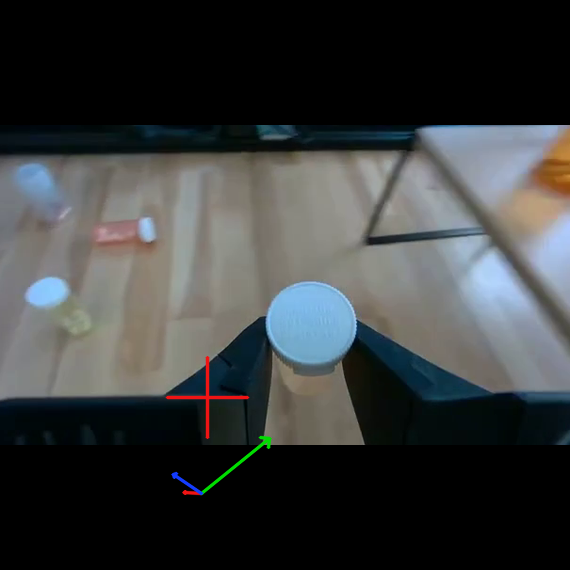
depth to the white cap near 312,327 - 3.5 inches.
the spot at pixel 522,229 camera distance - 7.5 inches.
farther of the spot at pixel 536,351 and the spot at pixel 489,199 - The spot at pixel 536,351.
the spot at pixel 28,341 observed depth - 10.6 inches.
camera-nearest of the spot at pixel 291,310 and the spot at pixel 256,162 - The spot at pixel 291,310.
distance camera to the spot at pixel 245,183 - 16.5 inches.
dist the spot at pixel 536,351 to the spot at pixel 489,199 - 7.8 inches.
